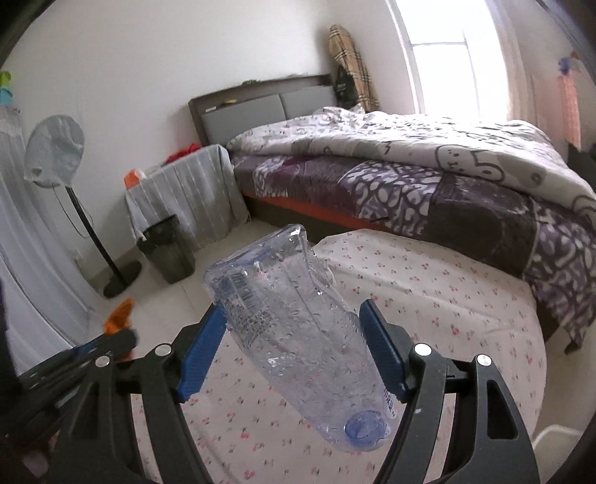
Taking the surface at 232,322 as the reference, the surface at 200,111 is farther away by 1252 mm.
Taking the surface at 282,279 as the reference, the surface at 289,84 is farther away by 1599 mm.
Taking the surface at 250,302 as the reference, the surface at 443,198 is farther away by 319 mm.
